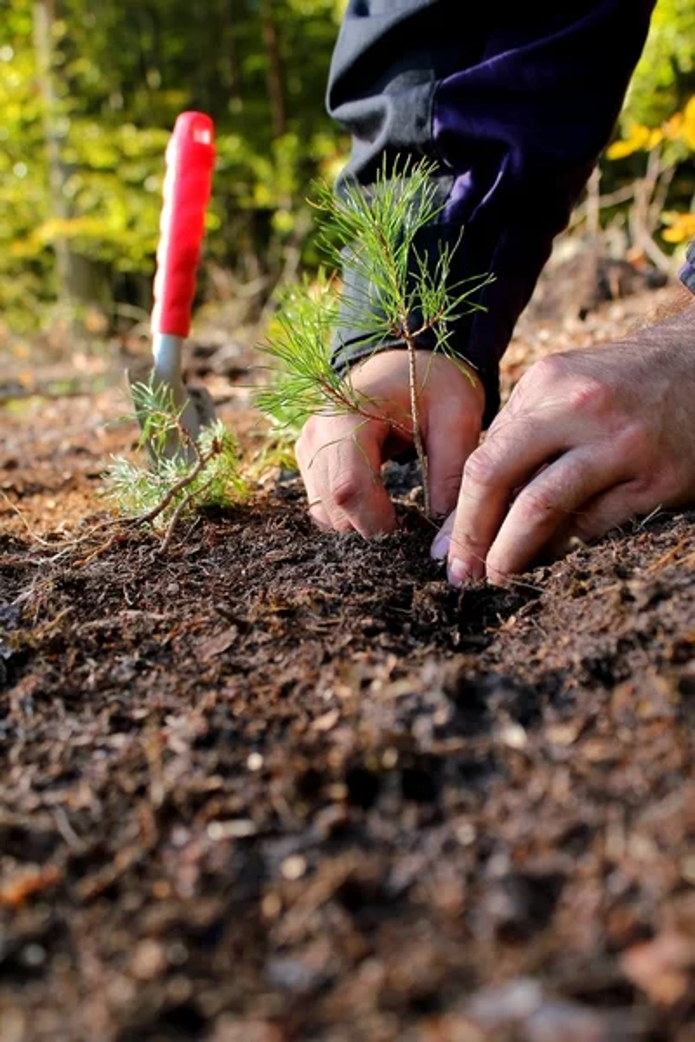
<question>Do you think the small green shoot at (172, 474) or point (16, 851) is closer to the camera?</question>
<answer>point (16, 851)</answer>
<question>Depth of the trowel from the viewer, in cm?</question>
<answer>87.5 cm</answer>
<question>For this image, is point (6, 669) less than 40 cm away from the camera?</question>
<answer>no</answer>
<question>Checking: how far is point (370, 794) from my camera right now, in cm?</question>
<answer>52.1 cm</answer>
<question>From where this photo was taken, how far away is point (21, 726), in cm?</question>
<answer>57.6 cm</answer>
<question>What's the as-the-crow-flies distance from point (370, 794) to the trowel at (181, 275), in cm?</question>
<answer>44.9 cm</answer>
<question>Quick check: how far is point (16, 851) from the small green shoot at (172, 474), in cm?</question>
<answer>30.0 cm</answer>
